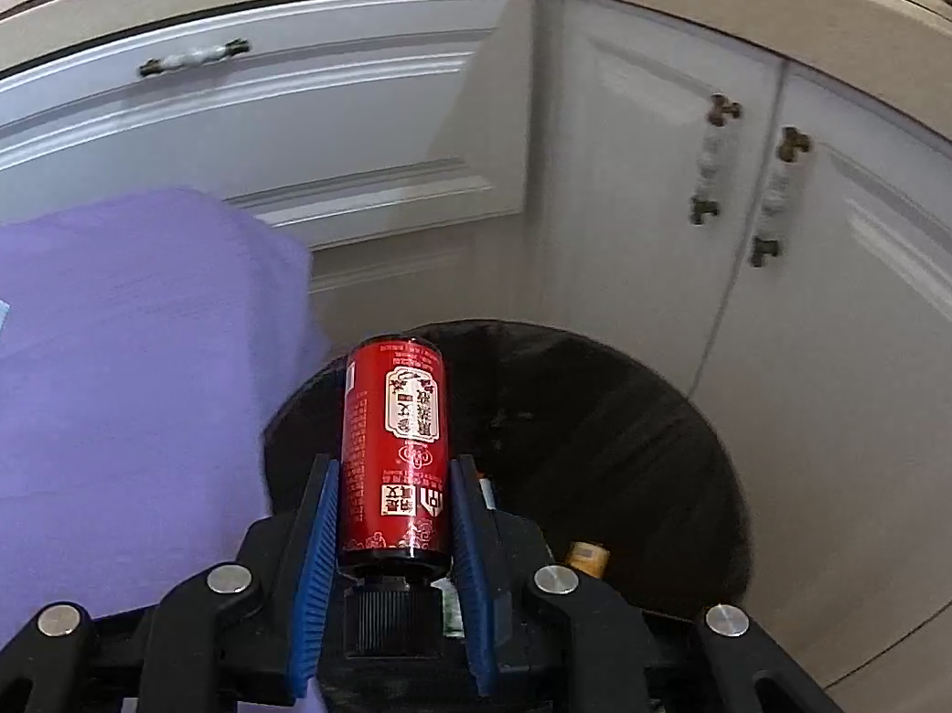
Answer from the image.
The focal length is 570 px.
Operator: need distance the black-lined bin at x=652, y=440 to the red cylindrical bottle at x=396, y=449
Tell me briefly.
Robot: Just about 263 mm.
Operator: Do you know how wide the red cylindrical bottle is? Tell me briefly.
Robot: Best guess: 23 mm.
